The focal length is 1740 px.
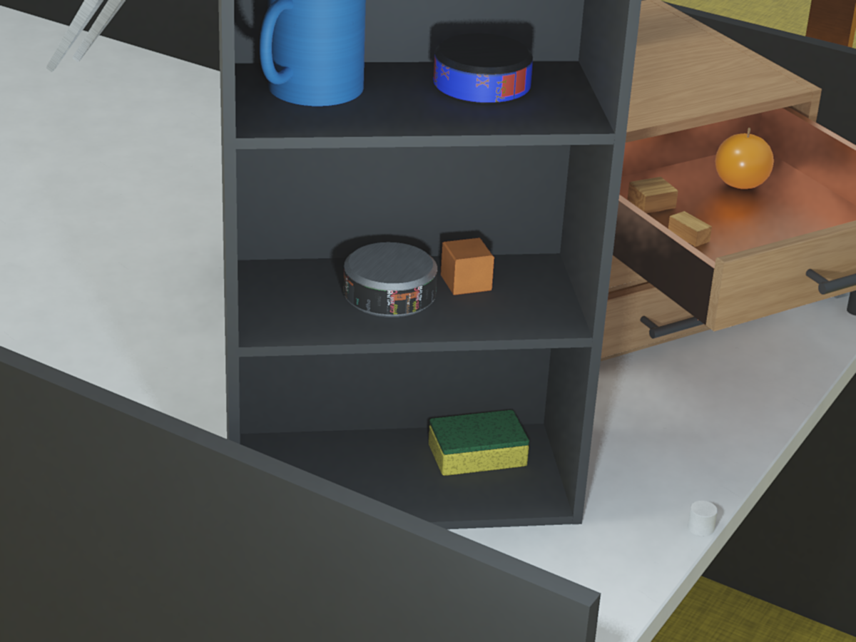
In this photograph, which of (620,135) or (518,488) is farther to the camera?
(518,488)

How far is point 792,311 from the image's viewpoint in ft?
6.646

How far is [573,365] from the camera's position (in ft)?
5.370

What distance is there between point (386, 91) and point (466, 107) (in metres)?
0.074

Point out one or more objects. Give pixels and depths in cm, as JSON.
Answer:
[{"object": "block", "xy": [690, 228], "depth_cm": 174.3}]

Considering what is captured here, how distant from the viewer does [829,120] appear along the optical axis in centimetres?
223.9

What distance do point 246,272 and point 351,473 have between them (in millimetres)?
229

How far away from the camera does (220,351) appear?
74.65 inches

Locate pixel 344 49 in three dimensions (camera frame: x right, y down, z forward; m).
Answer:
(-0.070, -0.227, 1.453)

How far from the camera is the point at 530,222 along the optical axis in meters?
1.662

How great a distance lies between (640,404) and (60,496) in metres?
0.613

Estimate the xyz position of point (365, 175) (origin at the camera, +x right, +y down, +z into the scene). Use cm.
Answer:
(-5.8, -13.5, 161.5)

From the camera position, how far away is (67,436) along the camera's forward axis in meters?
1.596

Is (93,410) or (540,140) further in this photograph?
(93,410)

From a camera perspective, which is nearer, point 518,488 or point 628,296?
point 518,488

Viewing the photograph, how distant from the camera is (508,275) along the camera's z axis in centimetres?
164.2

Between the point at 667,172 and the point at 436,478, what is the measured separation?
44.7cm

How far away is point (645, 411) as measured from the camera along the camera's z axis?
6.008ft
